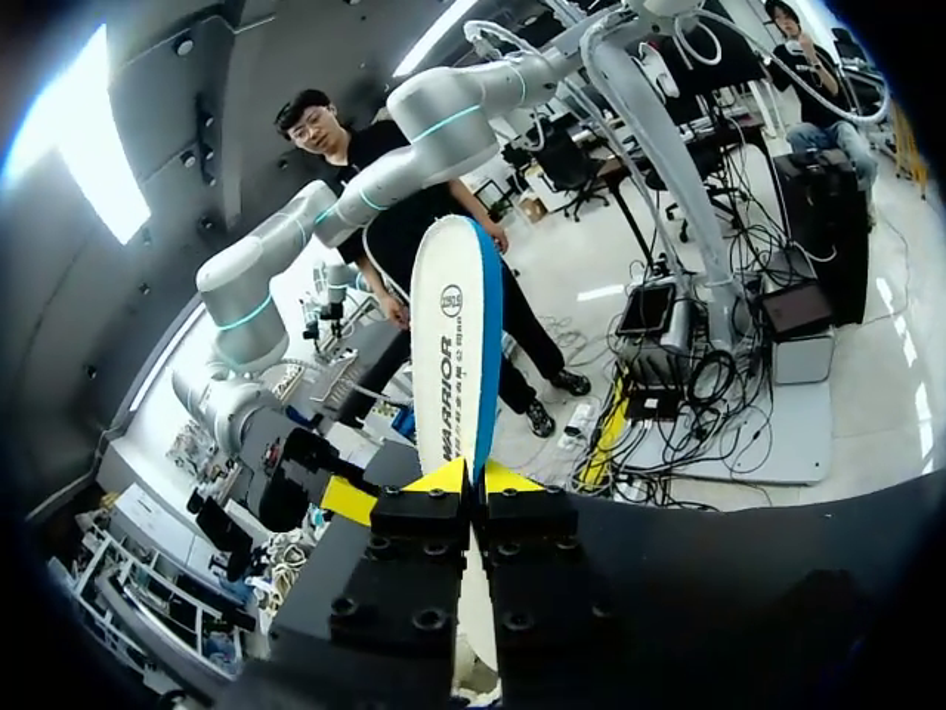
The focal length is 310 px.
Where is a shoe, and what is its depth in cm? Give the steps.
Pixel: (543, 425)
Endpoints: (529, 406), (550, 435)
Apparent size = sqrt((550 - 529)^2 + (435 - 406)^2) = 36 px
Real size: about 17.2 cm
Depth = focal length * real size / apparent size = 310 * 17.2 / 36 = 148.1 cm
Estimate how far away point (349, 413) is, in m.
1.196
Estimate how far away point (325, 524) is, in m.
0.955
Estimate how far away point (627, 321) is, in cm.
101.3
